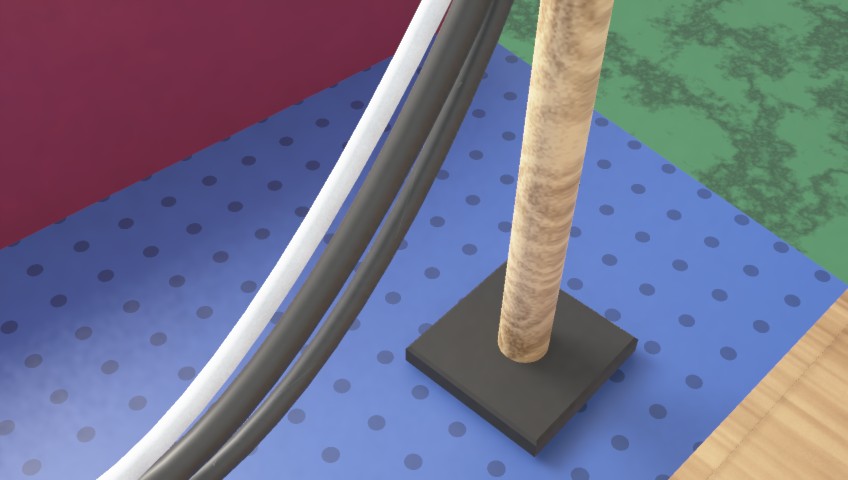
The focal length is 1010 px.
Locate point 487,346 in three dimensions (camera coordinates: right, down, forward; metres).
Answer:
(0.037, 0.061, 0.584)

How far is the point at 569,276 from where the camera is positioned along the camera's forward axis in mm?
642

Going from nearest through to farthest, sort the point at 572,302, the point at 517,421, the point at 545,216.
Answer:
the point at 545,216 < the point at 517,421 < the point at 572,302

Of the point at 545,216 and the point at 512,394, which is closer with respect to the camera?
the point at 545,216

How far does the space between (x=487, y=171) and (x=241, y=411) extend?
0.371 metres

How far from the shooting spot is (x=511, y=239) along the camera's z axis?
0.519 metres

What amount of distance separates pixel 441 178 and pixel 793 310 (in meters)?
0.244

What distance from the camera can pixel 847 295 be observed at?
1.180 feet

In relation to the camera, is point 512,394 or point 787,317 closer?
point 512,394

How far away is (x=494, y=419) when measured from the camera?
55.8cm

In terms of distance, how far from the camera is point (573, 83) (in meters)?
0.428

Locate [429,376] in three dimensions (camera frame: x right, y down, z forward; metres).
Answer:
(0.003, 0.079, 0.583)

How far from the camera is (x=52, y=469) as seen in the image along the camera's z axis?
541 mm

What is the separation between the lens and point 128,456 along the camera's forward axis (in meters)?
0.340

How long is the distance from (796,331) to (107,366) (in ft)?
1.350

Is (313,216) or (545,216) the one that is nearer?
(313,216)

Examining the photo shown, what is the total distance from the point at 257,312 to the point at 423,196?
3.24 inches

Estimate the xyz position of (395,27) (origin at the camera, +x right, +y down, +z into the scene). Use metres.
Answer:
(-0.022, -0.162, 0.774)

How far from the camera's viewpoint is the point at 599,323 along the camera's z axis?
598 millimetres

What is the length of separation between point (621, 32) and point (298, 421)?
1715mm

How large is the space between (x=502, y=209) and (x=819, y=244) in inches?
47.79

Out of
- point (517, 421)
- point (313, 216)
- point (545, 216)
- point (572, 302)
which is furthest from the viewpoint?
point (572, 302)

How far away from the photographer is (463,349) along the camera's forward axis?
58.3 centimetres
